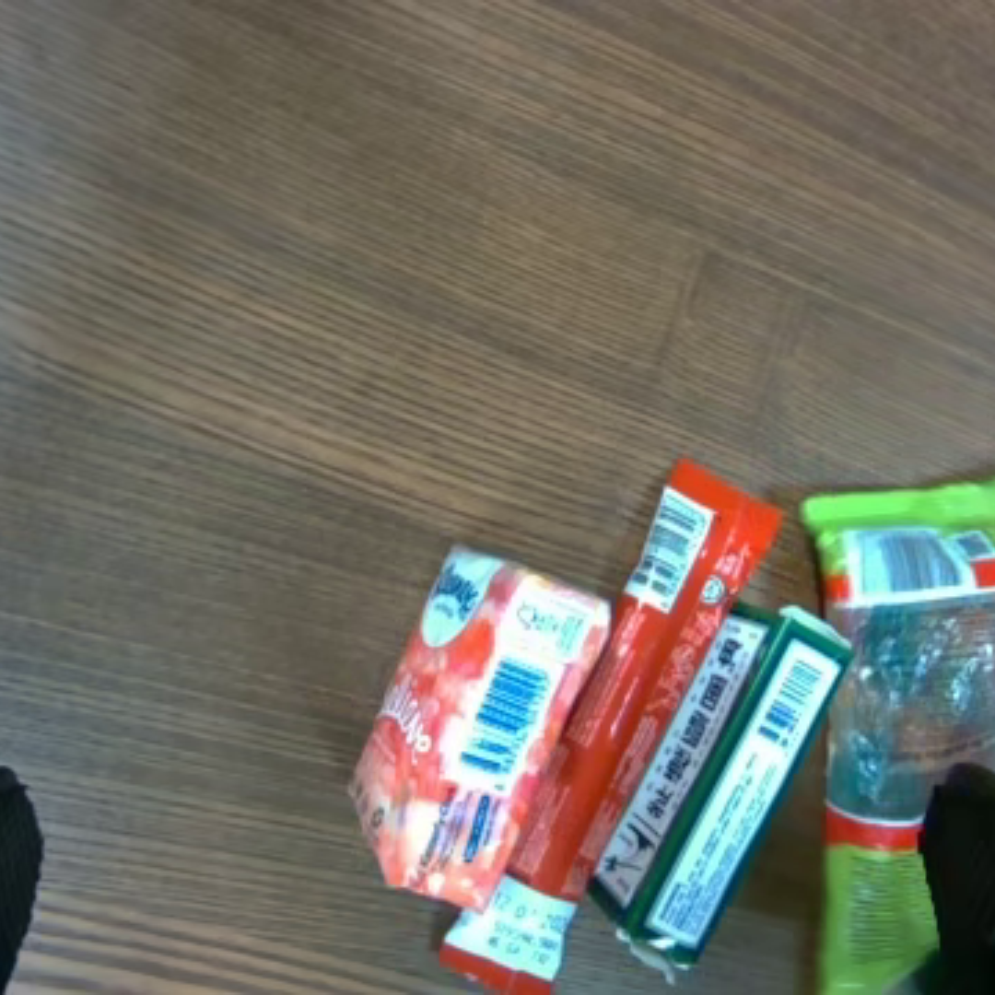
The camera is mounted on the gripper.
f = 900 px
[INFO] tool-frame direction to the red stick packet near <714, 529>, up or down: down
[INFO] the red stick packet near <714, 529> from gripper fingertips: 17 cm
